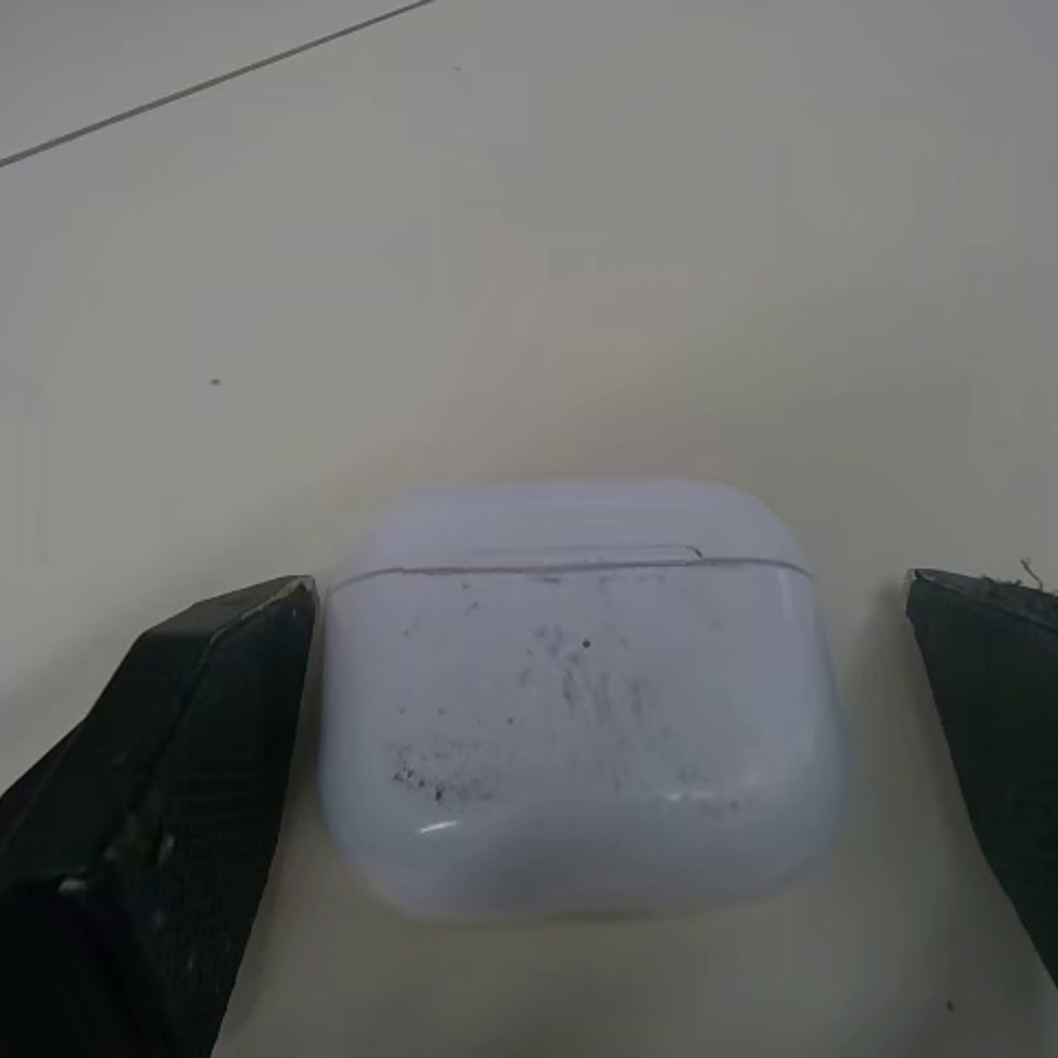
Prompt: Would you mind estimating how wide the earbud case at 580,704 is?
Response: Probably around 4.9 cm.

